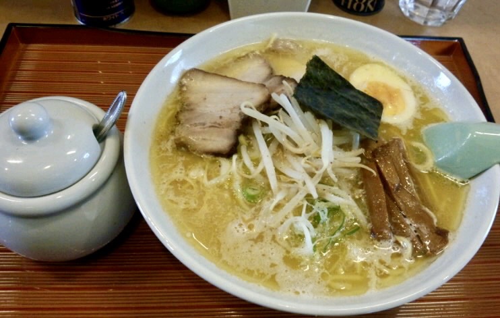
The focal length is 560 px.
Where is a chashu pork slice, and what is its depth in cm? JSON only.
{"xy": [214, 111], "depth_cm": 36.7}
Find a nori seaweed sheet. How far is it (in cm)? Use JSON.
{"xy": [337, 99], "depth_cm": 36.5}
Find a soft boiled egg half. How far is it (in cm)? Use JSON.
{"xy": [386, 91], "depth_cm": 40.8}
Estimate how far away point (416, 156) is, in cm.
37.6
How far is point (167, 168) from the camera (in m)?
0.355
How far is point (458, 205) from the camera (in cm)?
35.3
